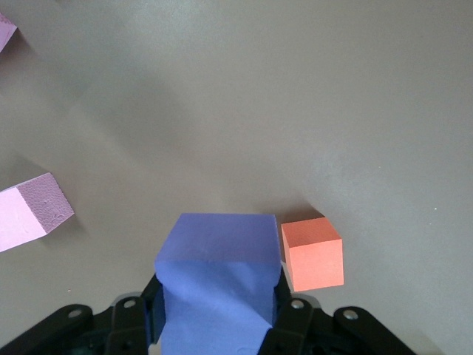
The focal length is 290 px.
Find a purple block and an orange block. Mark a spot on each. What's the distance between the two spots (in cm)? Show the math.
Purple block: at (38, 208), depth ~ 31.4 cm
Orange block: at (313, 253), depth ~ 32.4 cm
Offset in the image plane ~ 31.0 cm
Depth offset = 32.4 - 31.4 = 1.0 cm
Distance = sqrt(offset in the image plane**2 + depth offset**2) = sqrt(31.0**2 + 1.0**2) = 31.0 cm
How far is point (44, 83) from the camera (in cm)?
32.2
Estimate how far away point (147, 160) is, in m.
0.35
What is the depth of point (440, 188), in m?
0.37
